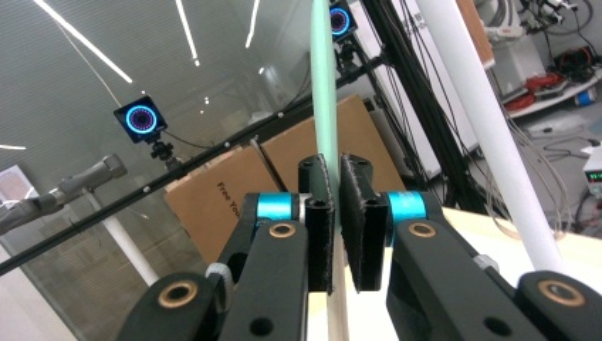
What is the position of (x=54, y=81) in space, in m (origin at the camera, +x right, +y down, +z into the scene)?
(-1.944, -0.693, 2.407)

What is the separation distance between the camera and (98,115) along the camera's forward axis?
2510 mm

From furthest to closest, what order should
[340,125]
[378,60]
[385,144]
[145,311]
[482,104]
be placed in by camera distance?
[385,144]
[340,125]
[378,60]
[482,104]
[145,311]

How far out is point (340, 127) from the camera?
2.12 meters

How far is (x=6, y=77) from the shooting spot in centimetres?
232.0

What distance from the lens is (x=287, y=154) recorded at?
204.0 cm

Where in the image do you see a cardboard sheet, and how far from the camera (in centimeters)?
(234,192), 196.3 centimeters

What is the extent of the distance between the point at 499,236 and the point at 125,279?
2826 millimetres

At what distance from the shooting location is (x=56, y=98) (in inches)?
95.10

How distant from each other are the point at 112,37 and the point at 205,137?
3.540 feet

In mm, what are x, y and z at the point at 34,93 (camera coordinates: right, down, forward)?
(-2069, -594, 2372)

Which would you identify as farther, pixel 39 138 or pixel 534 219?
pixel 39 138

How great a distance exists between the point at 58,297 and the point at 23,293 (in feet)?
0.76

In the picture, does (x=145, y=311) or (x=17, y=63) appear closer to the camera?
(x=145, y=311)

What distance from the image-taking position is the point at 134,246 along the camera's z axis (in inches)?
81.24

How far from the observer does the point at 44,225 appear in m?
2.41

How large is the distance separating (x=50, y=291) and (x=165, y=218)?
1.00 m

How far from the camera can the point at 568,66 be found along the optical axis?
2.48 meters
